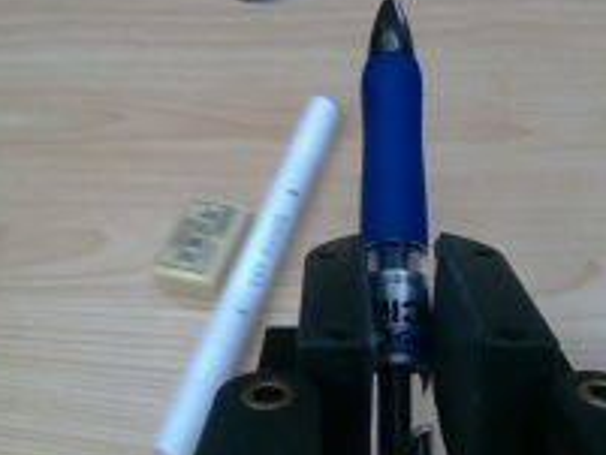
Input: What's the camera's distance to the spot at pixel (188, 345) (cm)? Just the number.
Output: 20.4
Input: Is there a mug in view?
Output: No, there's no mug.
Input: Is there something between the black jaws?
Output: Yes, a pen with a blue grip is between them.
Input: For this image, determine the depth of the slim blue plastic pen at (390, 161). Use cm. Just the number.
Output: 12.2
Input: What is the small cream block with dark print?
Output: It looks like an eraser.
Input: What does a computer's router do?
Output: A router passes data between networks, such as a home network and the internet.
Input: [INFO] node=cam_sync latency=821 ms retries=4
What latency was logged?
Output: The logged latency was 821 ms.
